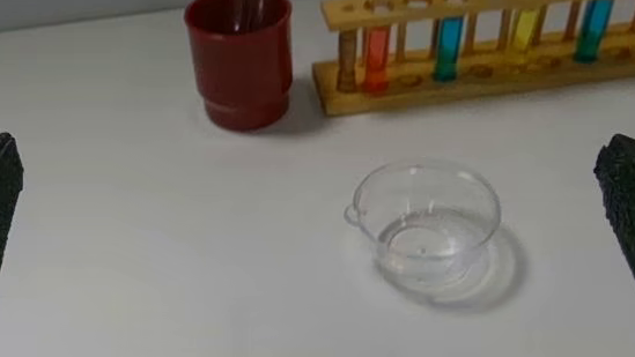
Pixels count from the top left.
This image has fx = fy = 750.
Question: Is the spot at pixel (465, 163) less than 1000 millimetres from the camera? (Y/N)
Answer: Y

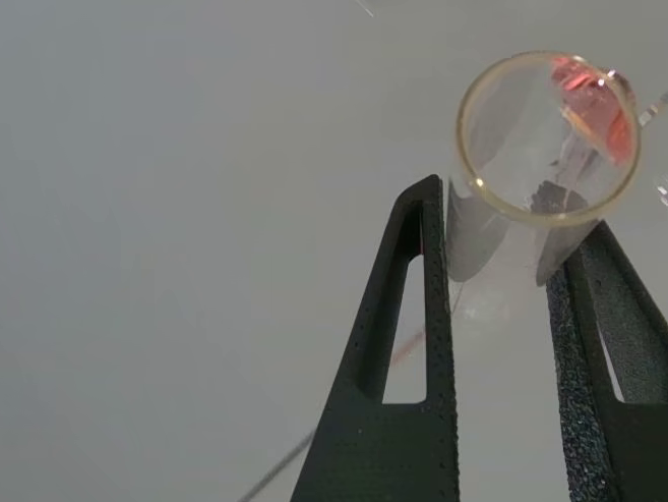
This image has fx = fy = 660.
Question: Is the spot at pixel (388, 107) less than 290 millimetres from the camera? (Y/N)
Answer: N

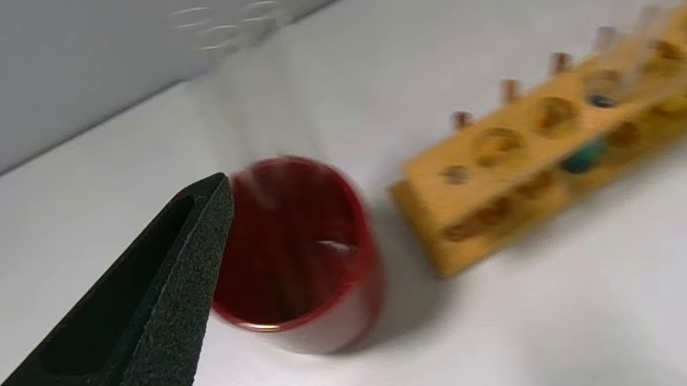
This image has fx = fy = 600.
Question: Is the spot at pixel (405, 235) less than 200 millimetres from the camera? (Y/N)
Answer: N

